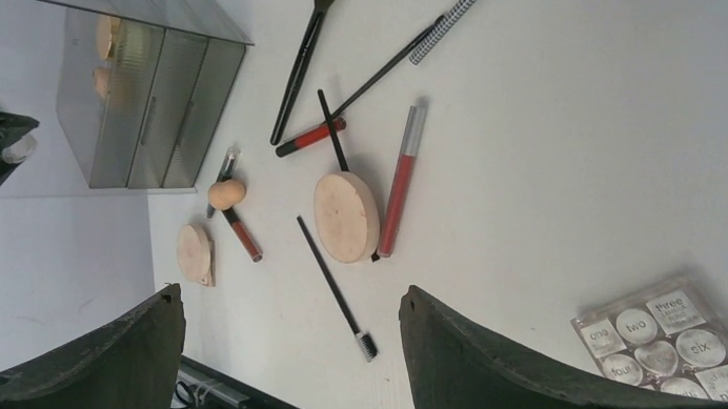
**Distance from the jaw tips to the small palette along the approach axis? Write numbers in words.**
three centimetres

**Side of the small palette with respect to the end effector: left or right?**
right

